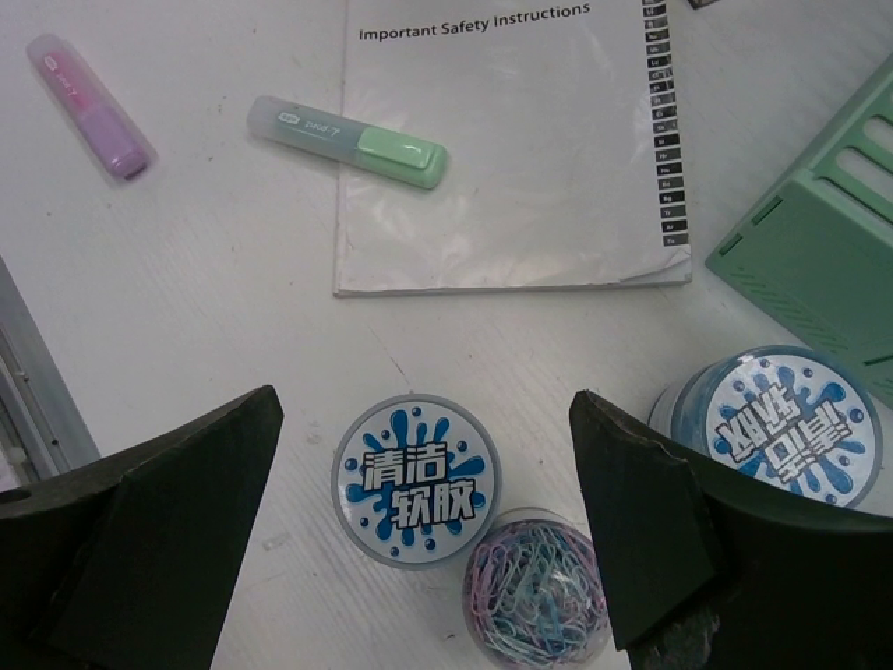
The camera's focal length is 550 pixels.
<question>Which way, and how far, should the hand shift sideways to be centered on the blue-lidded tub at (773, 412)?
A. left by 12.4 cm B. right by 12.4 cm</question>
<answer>B</answer>
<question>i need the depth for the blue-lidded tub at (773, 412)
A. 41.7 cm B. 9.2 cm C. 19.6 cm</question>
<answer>C</answer>
